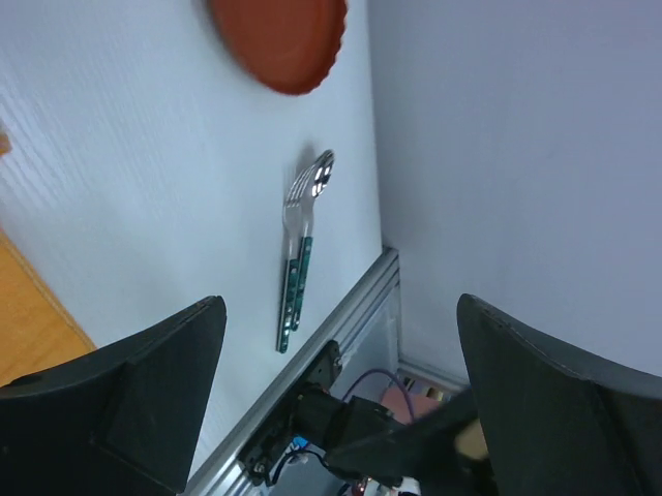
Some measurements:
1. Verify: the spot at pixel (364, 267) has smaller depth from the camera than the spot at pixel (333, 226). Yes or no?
No.
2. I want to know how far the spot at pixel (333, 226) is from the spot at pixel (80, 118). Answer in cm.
~31.3 centimeters.
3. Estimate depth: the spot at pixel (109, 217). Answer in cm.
~25.8 centimeters.
